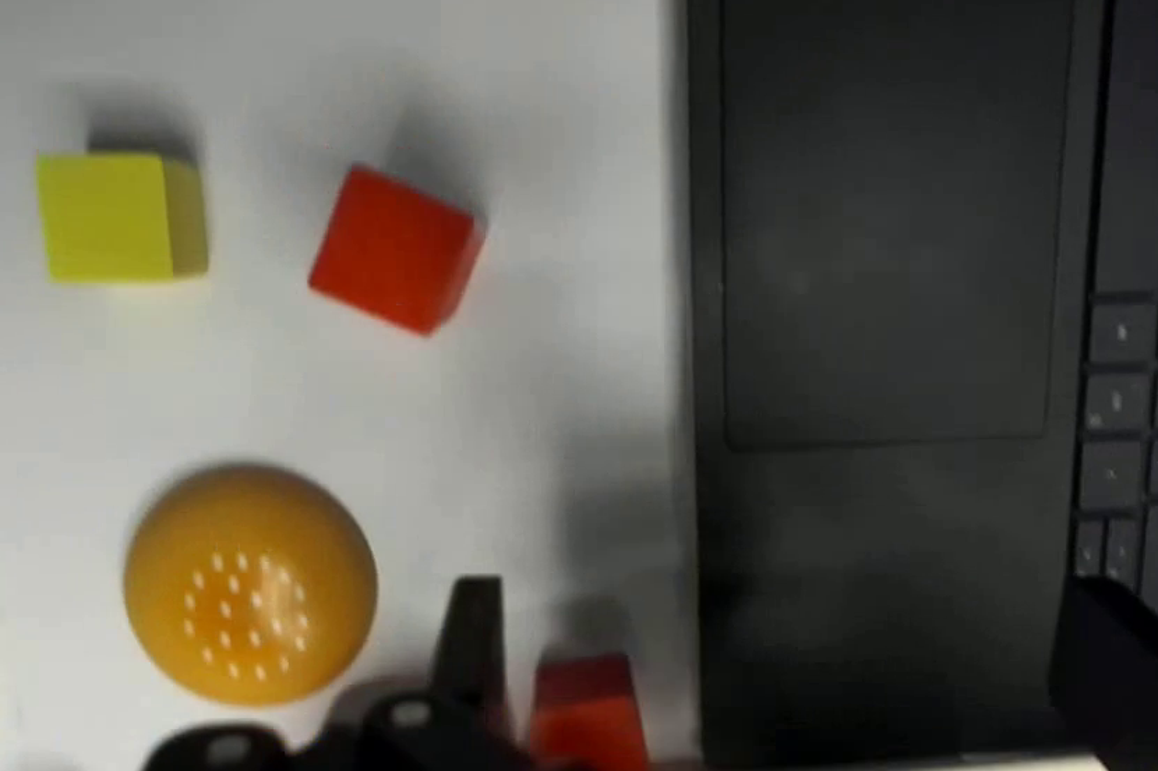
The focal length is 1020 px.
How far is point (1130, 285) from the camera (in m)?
0.276
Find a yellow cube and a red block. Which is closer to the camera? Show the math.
Yellow cube: pixel (124, 234), depth ≈ 24.5 cm
Red block: pixel (403, 241), depth ≈ 22.0 cm
Comparison: 22.0 < 24.5
Closer: red block
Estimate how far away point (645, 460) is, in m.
0.293
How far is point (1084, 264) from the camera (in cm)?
27.4
